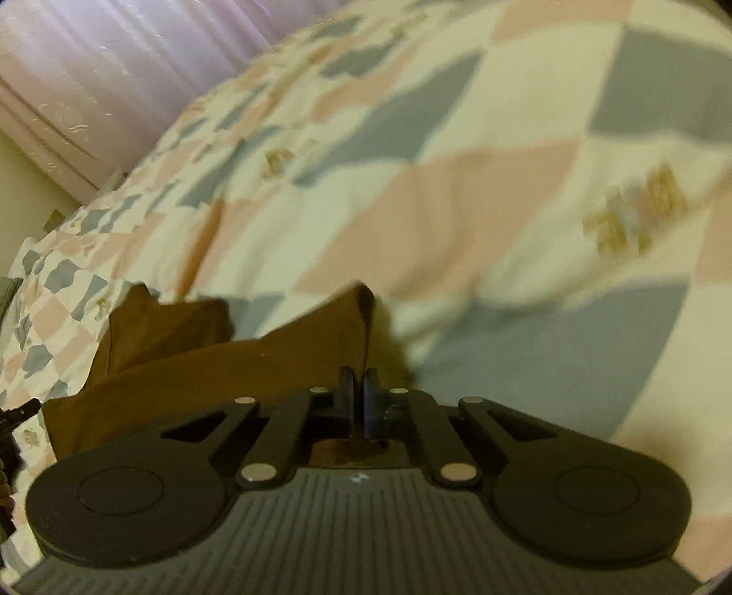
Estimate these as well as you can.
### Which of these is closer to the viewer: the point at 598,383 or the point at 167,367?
the point at 598,383

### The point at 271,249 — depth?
274 mm

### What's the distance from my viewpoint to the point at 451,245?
193 mm

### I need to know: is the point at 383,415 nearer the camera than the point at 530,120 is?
yes

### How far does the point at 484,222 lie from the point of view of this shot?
189 mm

